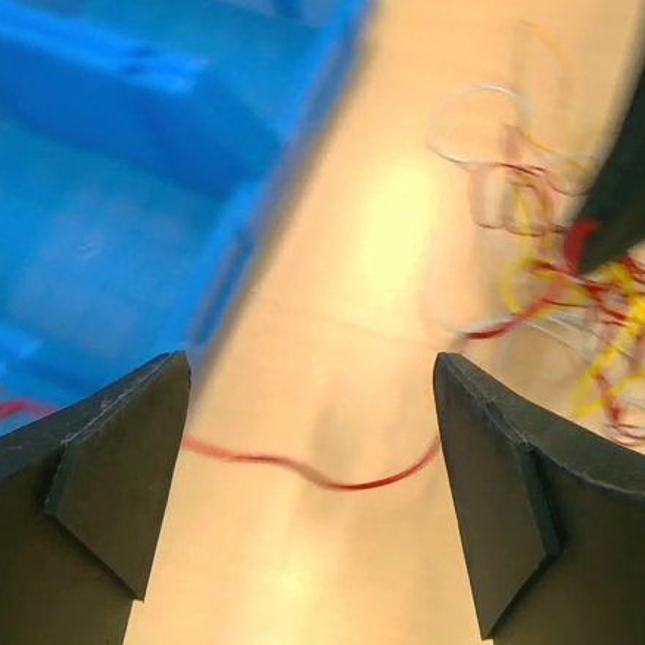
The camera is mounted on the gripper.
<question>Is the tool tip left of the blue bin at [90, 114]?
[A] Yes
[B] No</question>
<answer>[B] No</answer>
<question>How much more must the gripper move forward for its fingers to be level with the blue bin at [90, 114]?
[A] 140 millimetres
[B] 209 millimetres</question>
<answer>[B] 209 millimetres</answer>
